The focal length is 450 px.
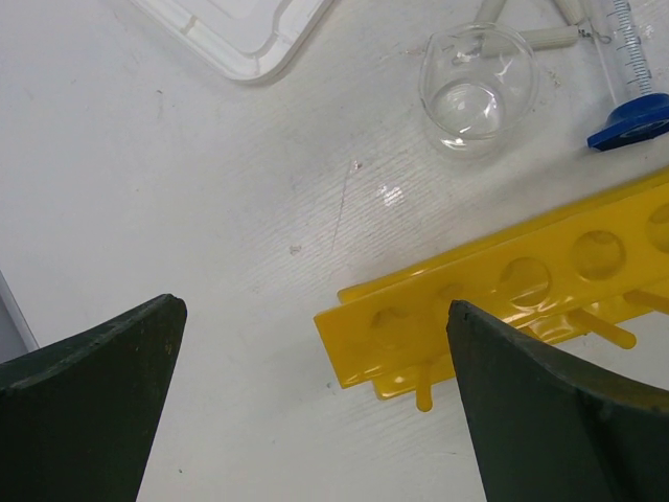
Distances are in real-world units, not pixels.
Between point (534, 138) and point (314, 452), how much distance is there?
0.257 metres

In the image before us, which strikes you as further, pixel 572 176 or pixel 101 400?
pixel 572 176

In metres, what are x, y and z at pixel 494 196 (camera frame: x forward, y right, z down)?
(0.289, 0.102, -0.035)

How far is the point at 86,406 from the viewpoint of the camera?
0.090 meters

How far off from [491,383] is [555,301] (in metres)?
0.110

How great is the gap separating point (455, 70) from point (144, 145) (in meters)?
0.226

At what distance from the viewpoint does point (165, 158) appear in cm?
33.2

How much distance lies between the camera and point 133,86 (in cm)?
33.5

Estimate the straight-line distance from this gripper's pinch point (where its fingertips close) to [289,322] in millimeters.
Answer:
174

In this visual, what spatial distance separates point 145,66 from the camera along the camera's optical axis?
333 millimetres

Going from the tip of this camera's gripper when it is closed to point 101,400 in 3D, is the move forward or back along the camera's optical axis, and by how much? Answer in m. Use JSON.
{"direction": "back", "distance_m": 0.053}

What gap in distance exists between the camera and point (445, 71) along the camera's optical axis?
291 millimetres

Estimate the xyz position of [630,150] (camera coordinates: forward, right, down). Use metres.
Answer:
(0.273, 0.179, -0.061)

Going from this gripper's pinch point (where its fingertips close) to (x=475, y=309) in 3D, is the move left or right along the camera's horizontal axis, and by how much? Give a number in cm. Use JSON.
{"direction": "right", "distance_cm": 4.7}

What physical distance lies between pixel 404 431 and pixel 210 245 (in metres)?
0.188

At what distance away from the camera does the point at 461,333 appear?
0.133m

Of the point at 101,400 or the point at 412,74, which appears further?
the point at 412,74

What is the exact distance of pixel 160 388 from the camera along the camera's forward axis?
0.424ft

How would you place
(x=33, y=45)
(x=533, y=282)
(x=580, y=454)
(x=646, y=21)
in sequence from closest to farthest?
(x=580, y=454) → (x=533, y=282) → (x=646, y=21) → (x=33, y=45)

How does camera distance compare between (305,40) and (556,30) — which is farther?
(305,40)

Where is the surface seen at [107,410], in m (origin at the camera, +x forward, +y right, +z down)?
(0.099, -0.051, 0.036)

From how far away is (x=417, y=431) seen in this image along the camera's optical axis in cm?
30.4

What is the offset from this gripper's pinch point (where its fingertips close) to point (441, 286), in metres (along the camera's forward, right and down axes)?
(0.059, 0.056, -0.003)

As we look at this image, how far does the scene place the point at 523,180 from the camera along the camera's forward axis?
0.286m

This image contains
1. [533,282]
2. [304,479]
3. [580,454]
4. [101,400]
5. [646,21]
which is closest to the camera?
[580,454]

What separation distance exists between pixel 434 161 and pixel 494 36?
85 mm

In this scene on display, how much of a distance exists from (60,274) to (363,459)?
0.273 metres
